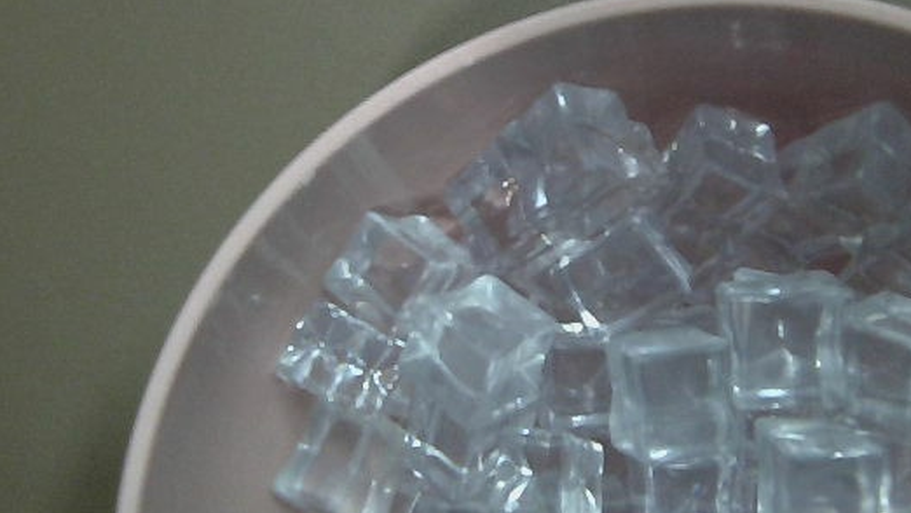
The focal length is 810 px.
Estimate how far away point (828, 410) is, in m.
0.17
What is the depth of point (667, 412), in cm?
16.6
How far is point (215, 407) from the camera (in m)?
0.15
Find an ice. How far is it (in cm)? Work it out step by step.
Position in the image: (780, 318)
Edges: (780, 411), (786, 275)
Apparent span = √((786 − 780)² + (411 − 275)²) = 136 px
True span ≈ 2.8 cm
Depth = focal length × true span ÷ apparent span = 810 × 2.8 ÷ 136 = 16.7 cm
